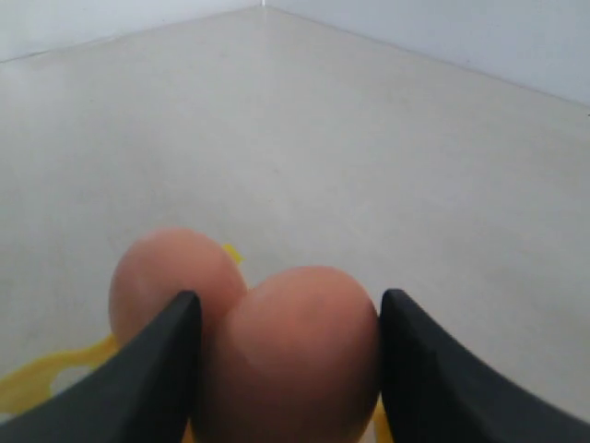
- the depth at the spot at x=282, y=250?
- 0.237 meters.
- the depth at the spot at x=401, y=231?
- 0.242 meters.
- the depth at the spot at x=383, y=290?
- 0.209 meters.
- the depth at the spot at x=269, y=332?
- 0.095 meters.
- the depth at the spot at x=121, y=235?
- 0.260 meters.
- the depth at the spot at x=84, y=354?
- 0.192 meters.
